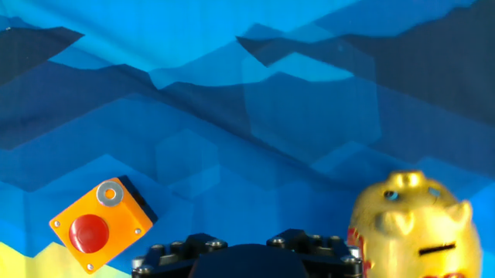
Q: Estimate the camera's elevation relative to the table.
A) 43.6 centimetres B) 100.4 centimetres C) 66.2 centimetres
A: A
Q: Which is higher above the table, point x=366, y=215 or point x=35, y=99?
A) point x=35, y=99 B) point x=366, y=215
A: B
